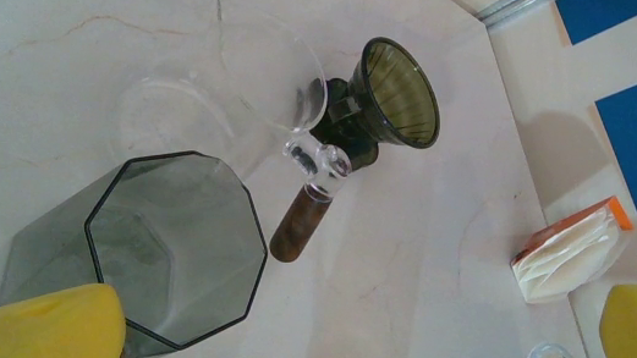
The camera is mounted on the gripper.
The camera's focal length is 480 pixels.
As far as I can tell, the brown handle is twenty-nine centimetres from the camera.
Right now, the grey faceted cup is twenty-three centimetres from the gripper tips.
The left-right offset of the brown handle with respect to the end effector is four centimetres left.
